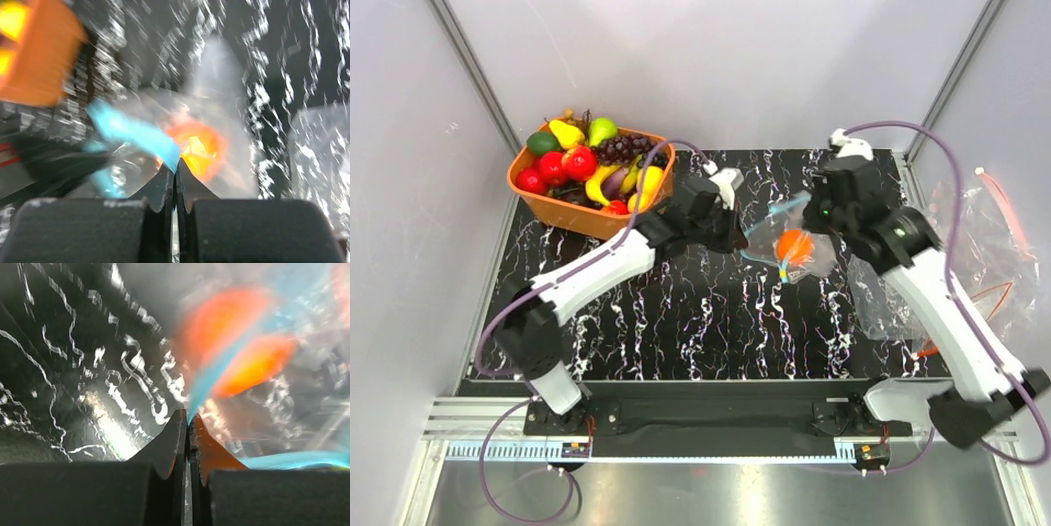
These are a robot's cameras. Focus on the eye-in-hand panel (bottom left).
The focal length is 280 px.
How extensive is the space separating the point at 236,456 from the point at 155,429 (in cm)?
13.3

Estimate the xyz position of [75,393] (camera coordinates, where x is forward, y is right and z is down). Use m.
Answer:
(0.325, -0.113, -0.002)

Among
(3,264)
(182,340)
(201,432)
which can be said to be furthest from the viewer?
(182,340)

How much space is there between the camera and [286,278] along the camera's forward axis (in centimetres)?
44.6

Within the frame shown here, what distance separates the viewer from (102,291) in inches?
13.24

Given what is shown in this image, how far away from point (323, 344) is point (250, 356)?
0.544 feet

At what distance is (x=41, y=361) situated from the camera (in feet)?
1.021

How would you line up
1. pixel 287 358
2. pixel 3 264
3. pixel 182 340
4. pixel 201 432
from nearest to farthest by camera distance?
pixel 201 432, pixel 3 264, pixel 182 340, pixel 287 358

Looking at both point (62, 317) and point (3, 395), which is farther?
point (62, 317)

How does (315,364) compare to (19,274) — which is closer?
(19,274)

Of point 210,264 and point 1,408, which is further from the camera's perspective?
point 210,264

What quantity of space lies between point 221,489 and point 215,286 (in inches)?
16.03

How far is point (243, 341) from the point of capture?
0.413 metres

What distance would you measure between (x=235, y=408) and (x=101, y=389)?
7.59 inches

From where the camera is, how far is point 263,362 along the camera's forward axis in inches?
16.91

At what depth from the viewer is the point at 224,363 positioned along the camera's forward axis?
39.8 cm

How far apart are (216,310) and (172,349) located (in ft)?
0.303

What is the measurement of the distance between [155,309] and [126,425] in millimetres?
155

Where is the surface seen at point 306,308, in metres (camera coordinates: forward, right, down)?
(0.460, 0.228, -0.149)

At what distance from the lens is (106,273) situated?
1.110 ft

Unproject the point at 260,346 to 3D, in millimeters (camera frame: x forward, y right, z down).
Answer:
(427, 135, -75)

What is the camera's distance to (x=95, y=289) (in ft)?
1.094

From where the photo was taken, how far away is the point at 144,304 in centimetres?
35.7
